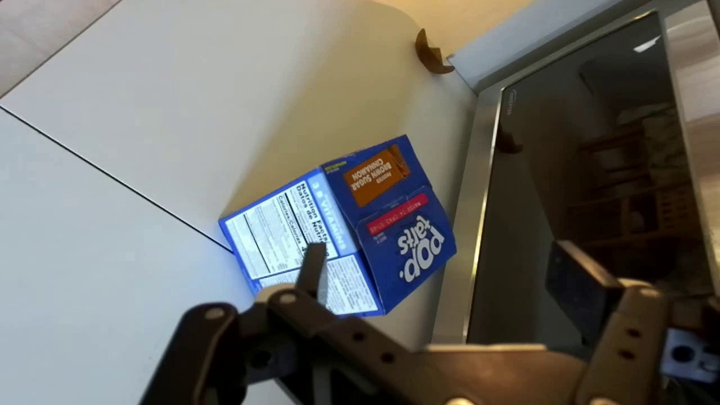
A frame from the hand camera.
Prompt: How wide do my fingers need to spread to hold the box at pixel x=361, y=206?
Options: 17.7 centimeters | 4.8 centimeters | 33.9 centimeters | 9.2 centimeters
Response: 9.2 centimeters

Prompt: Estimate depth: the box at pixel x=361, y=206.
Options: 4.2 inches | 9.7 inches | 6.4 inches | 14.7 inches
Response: 9.7 inches

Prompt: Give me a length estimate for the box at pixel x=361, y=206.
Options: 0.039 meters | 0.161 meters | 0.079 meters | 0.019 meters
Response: 0.161 meters

